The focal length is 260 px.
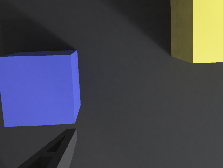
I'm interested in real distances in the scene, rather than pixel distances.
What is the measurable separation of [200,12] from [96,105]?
0.111 metres

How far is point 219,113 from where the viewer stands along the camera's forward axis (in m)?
0.228

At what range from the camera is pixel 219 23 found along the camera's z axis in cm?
16.1

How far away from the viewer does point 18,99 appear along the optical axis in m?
0.173

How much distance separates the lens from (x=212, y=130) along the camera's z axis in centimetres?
23.1

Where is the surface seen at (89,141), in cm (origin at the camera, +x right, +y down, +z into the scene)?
(-1.9, 4.9, 22.8)

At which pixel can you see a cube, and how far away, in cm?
(222, 19), 16.1 cm

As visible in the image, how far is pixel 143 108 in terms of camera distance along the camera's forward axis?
22.5 centimetres

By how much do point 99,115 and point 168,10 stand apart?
4.12 inches

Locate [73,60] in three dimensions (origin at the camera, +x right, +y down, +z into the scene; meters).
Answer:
(-0.026, -0.016, 0.185)

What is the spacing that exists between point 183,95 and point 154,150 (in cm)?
5.4

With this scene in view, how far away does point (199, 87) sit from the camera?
8.79 inches

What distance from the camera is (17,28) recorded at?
20.9cm

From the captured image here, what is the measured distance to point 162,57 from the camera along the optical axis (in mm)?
217
